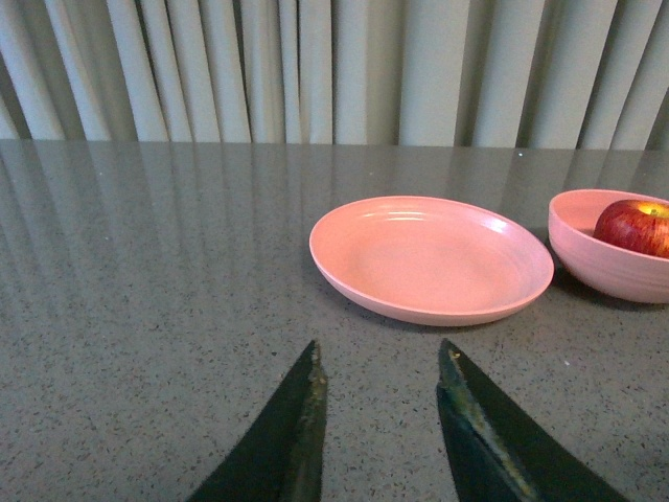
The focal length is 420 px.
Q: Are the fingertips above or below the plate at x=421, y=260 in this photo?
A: In the photo, the fingertips are below the plate at x=421, y=260.
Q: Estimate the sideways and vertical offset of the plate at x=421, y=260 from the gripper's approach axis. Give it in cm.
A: Go 7.0 cm right and 12.1 cm down.
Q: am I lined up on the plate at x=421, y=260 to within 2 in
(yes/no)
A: No
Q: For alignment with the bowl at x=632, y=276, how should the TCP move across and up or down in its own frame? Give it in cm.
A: Go 20.5 cm right and 9.0 cm down.
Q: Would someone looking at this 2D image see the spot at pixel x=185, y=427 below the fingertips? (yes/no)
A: Yes.
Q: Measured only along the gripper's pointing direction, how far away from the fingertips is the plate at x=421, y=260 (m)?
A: 0.244 m forward.
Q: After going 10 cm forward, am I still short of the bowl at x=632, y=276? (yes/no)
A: Yes
